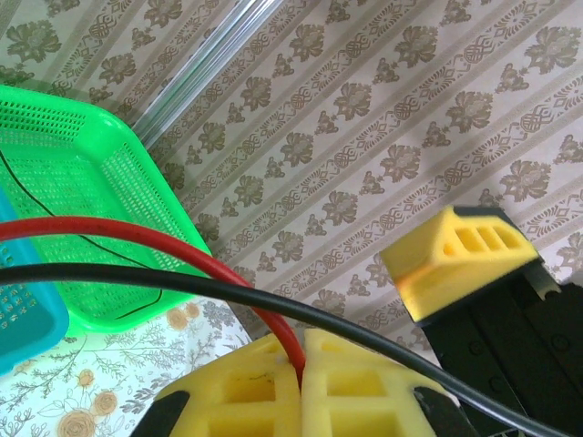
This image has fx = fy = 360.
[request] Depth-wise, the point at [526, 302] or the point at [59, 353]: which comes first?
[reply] the point at [526, 302]
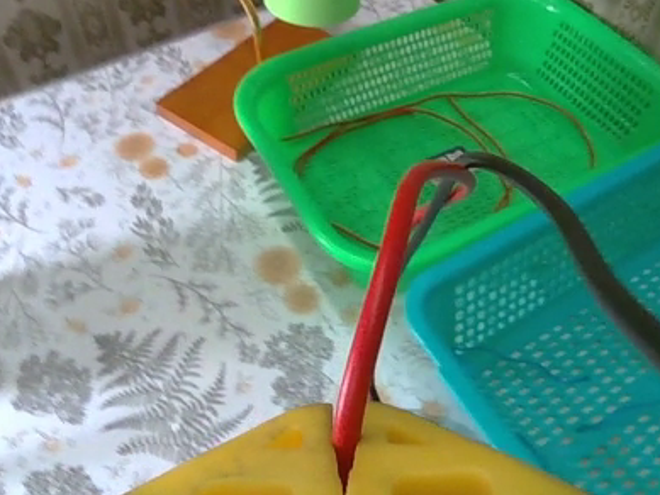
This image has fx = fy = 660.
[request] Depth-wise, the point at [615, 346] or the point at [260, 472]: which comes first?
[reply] the point at [260, 472]
